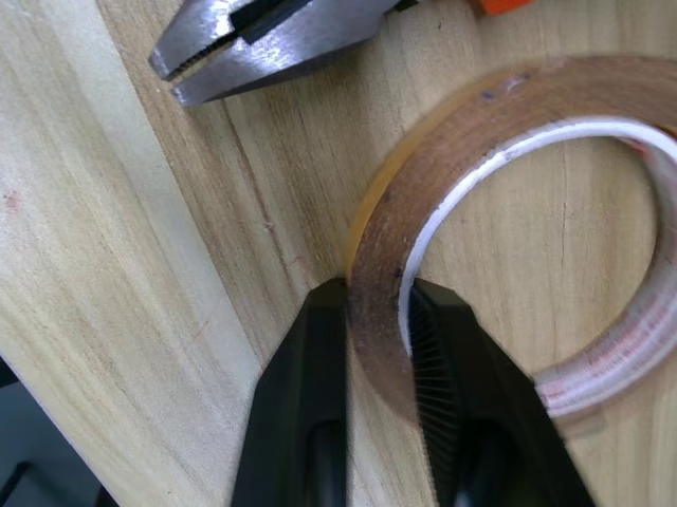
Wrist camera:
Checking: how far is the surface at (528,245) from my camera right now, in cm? 11.7 cm.
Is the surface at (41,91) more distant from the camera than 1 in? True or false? True.
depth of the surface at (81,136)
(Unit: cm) 8.8 cm.
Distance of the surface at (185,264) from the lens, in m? 0.103 m.
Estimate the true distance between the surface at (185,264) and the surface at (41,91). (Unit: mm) 46 mm.
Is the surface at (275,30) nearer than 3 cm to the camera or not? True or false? False.
